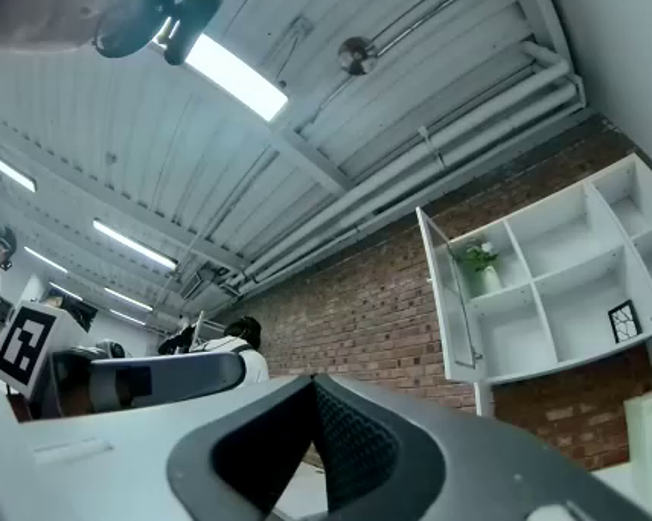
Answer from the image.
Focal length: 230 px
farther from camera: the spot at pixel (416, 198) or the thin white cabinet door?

The spot at pixel (416, 198), by depth.

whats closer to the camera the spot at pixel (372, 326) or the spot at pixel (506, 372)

The spot at pixel (506, 372) sits closer.

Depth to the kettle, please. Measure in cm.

I can't answer that: there isn't a kettle in the photo.

